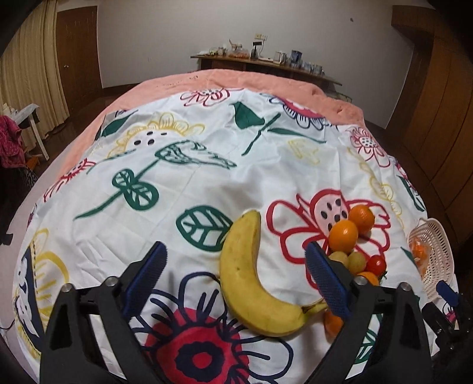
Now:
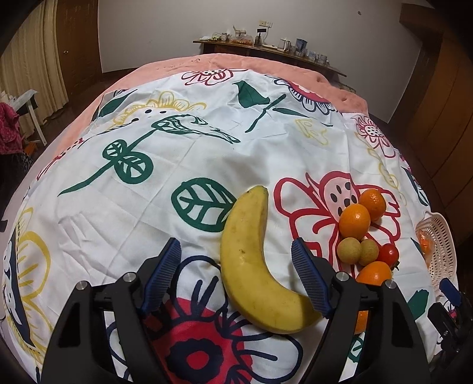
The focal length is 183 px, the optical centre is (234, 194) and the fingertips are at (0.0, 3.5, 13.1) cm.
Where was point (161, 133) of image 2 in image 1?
[164, 163]
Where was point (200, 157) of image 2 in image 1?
[200, 186]
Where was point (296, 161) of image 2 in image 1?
[287, 183]
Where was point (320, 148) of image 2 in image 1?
[312, 167]
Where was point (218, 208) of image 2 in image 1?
[217, 231]
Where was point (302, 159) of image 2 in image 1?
[294, 180]
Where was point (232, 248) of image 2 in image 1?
[229, 265]
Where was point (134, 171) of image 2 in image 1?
[142, 199]
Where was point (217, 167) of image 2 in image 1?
[215, 194]
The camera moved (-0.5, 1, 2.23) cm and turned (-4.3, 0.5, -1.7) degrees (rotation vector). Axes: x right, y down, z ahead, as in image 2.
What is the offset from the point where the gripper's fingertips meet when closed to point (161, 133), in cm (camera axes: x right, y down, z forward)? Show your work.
In image 1: (164, 163)
Lens distortion: too large to triangulate
Estimated depth ~ 16.6 cm
Right of the camera ~ -7.4 cm
Down from the camera ~ -6.2 cm
From the fingertips = (right, down, depth) - fingertips = (-7.4, -6.2, 16.6) - (0.0, 3.5, 13.1) = (-7.4, -9.7, 3.5) cm
Between the fingers? no
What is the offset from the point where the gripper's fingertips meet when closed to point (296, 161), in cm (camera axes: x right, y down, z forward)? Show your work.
In image 1: (287, 183)
Lens distortion: small
Corrected for the turn = (287, 183) rotated by (4.3, -0.5, 1.7) degrees = (286, 171)
Shift in x = 286 - 296 = -10 px
Pixels from centre = 286 - 234 = 52 px
Depth = (focal length * move right - pixels from centre * move ahead) / shift = (183 * (-0.5) - 52 * 2.23) / (-10) = (-91.5 - 115.96) / (-10) = -207.46 / (-10) = 20.7 cm
Right of the camera ~ 7.4 cm
Down from the camera ~ -4.0 cm
From the fingertips = (right, down, depth) - fingertips = (7.4, -4.0, 20.7) - (0.0, 3.5, 13.1) = (7.4, -7.5, 7.6) cm
Between the fingers? no
